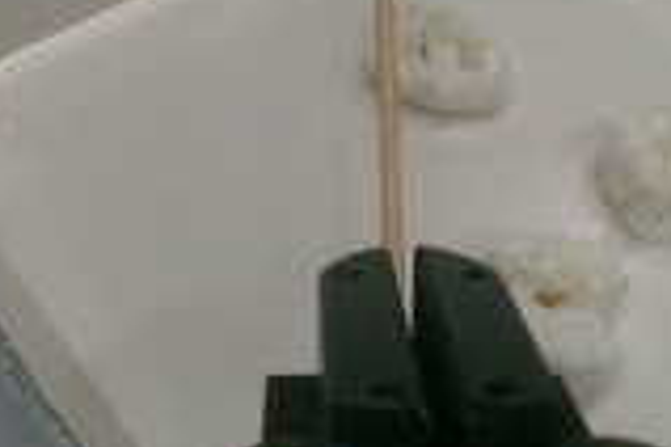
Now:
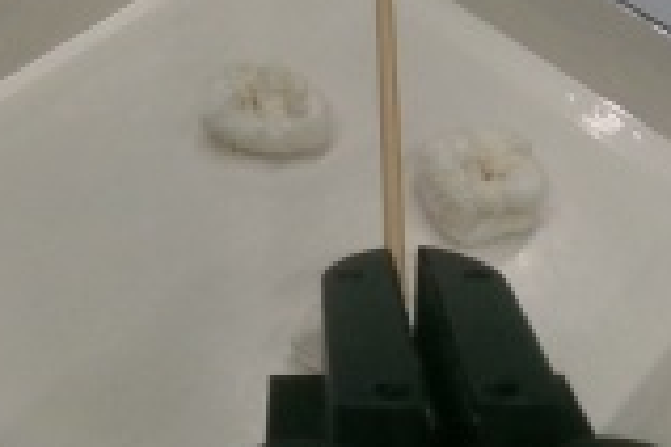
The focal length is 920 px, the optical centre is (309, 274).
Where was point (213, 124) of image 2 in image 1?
[373, 68]
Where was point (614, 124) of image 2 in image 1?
out of view
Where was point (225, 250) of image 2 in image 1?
[373, 210]
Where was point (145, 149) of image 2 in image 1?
[294, 87]
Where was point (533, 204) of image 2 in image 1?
out of view
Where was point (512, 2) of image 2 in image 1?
out of view
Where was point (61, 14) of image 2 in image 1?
out of view
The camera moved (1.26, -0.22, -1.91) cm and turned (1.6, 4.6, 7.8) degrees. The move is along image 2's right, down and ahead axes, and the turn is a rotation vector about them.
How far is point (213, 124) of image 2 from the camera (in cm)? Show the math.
In image 1: (373, 68)
Lens distortion: small
Corrected for the turn = (373, 68) rotated by (-1.6, -4.6, -7.8) degrees = (273, 93)
Disparity in x = 273 − 213 = 60 px
Pixels from centre = 273 − 309 = -36 px
Depth = (focal length × move right − pixels from centre × move ahead) / disparity = (920 × 1.26 − (-36) × (-1.91)) / 60 = (1159.2 − 68.76) / 60 = 1090.44 / 60 = 18.2 cm
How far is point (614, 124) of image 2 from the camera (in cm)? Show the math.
In image 1: out of view, so can't triangulate
Depth by eye ≈ 18.9 cm
